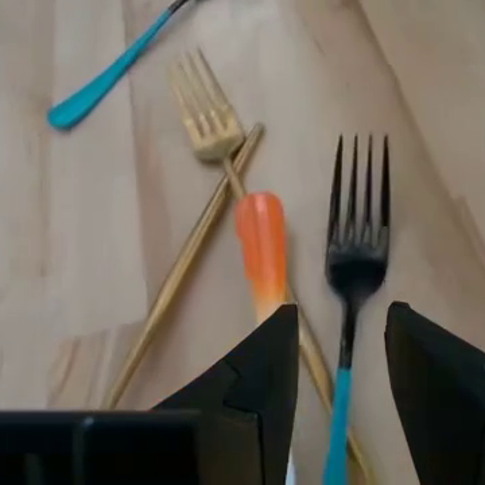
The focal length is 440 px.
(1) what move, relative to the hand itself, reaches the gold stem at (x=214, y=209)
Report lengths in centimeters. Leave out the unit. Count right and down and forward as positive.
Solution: (-5, +0, +10)
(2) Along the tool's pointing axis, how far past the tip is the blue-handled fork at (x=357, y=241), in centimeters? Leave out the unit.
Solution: 8
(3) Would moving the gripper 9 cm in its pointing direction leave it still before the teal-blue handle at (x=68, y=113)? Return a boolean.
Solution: true
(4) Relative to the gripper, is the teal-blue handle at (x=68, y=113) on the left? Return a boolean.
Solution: true
